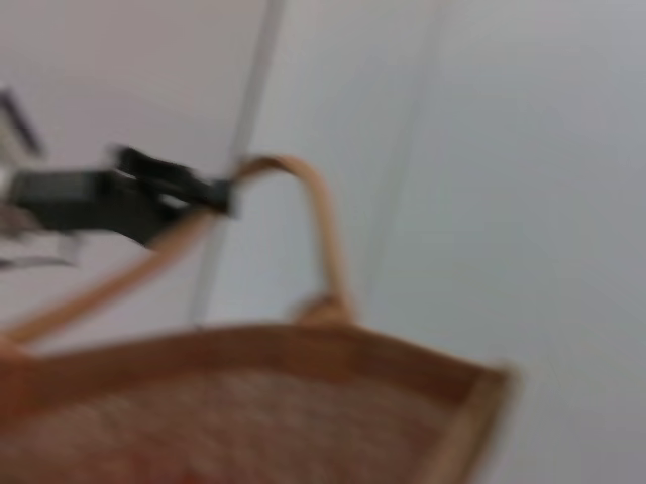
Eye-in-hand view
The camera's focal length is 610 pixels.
Query: Where along the depth axis is the spot at column 609, row 96, counting from the camera? Use cm. No need to be exact. Say it as you would aloud.
Result: Forty-three centimetres.
Query: I want the one farther from the camera, the spot at column 539, row 266 or the spot at column 92, row 140.
Result: The spot at column 92, row 140.
Query: Check whether the distance from the camera to the spot at column 455, row 300 is below 100 centimetres. (Y/N)
Result: Y.
Query: When you look at this picture and think about how far things are from the camera, which would you say is nearer, the spot at column 145, row 100 or the spot at column 591, row 216?
Result: The spot at column 591, row 216.
Query: What's the range from the camera to the spot at column 574, row 219? Use cm. No need to be exact. Say it as you would aloud.
Result: Forty-four centimetres.
Query: Kindly provide the distance between the spot at column 609, row 96 and the spot at column 455, row 300. Use cm. No need to be exact. Say it as you would aloud.
Result: Twenty centimetres.
